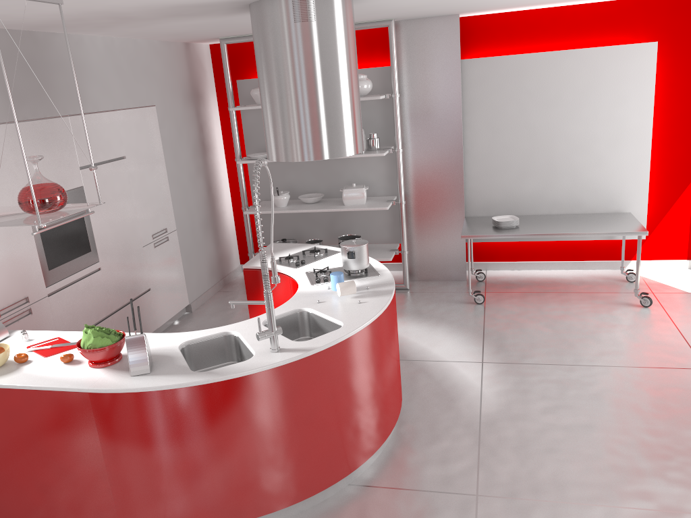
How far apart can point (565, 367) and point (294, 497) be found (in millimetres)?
2289

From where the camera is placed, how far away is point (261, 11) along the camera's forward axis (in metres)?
3.53

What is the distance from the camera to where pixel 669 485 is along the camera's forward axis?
3044mm

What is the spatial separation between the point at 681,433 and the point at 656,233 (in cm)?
309

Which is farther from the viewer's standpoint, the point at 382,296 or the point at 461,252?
the point at 461,252

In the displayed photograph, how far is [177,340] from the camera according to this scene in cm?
313

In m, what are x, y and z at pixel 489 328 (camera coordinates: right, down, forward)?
(1.22, 0.59, 5.05)

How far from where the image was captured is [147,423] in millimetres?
2714

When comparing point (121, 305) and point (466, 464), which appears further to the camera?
point (121, 305)

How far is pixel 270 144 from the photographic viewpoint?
381cm

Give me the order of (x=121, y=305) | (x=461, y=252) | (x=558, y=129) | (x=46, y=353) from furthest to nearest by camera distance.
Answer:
1. (x=461, y=252)
2. (x=558, y=129)
3. (x=121, y=305)
4. (x=46, y=353)

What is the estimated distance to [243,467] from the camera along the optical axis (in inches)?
112

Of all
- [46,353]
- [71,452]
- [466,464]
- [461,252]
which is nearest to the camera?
[71,452]

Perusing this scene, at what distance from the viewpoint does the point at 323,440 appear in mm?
3031

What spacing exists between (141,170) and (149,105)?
0.62 metres

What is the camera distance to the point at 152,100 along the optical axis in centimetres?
540

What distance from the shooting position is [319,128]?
364 centimetres

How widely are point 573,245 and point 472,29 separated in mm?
2429

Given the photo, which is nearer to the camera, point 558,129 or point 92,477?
point 92,477

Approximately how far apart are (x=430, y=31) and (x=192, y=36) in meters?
2.18

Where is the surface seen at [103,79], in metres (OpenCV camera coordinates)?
(-1.91, -1.42, 4.73)

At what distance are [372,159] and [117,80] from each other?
253 centimetres

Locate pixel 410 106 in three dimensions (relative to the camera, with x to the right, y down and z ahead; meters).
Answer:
(0.64, -1.49, 5.84)
